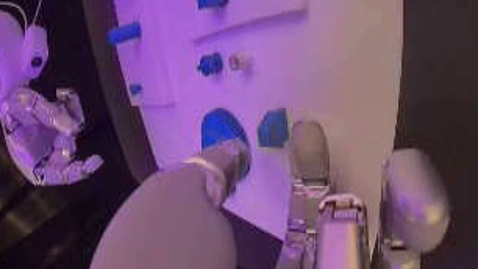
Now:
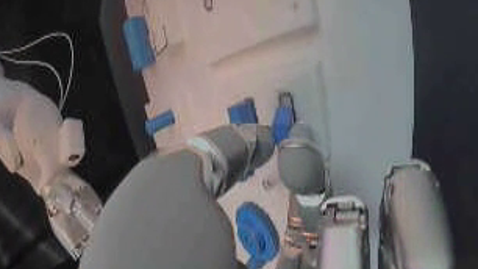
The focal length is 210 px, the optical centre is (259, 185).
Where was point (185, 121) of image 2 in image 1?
[151, 25]
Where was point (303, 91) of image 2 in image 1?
out of view
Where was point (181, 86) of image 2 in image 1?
out of view
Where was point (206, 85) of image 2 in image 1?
out of view
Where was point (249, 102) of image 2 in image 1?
out of view
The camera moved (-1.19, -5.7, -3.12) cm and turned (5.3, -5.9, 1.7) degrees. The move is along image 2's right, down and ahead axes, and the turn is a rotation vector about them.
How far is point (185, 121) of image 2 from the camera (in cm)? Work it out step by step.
Same point in image 1: (151, 25)
Lens distortion: too large to triangulate
Depth ≈ 26.1 cm
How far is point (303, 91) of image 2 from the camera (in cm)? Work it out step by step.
Same point in image 1: out of view, so can't triangulate
Depth ≈ 12.6 cm
